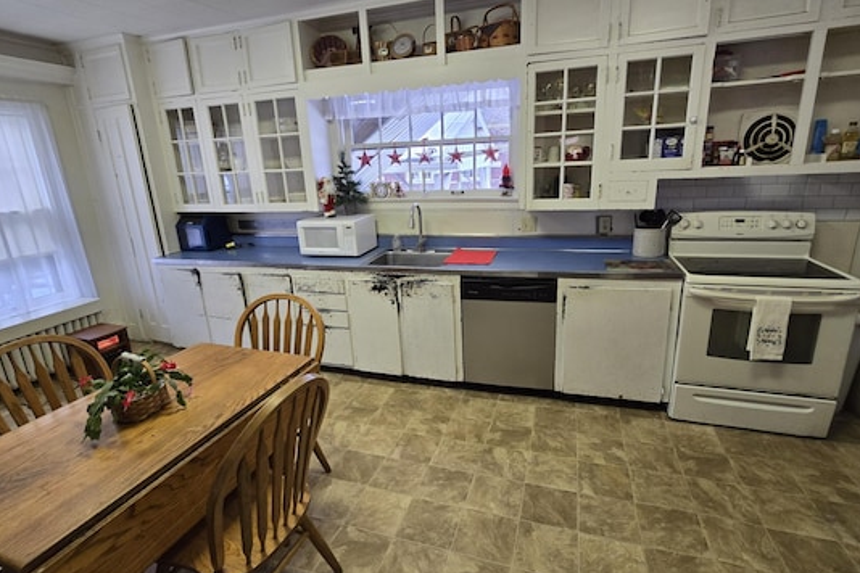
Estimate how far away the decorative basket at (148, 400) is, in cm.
140.4
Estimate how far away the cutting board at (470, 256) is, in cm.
302.0
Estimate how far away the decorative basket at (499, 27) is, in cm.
268.6
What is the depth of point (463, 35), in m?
2.788
